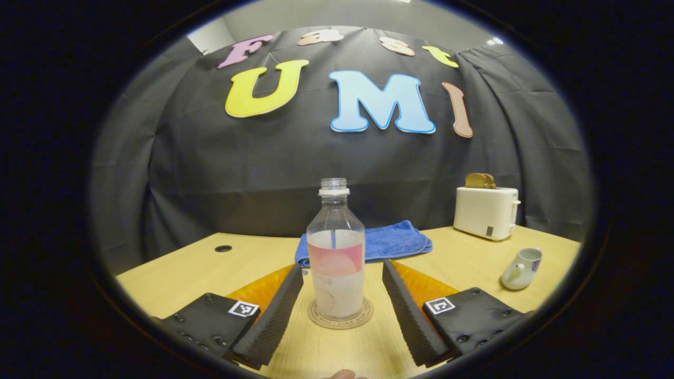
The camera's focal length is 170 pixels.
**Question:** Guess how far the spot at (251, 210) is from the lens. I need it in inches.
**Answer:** about 19.4 in

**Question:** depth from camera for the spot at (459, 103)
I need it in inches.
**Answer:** about 19.1 in

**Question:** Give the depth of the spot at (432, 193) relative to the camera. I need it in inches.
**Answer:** about 20.2 in

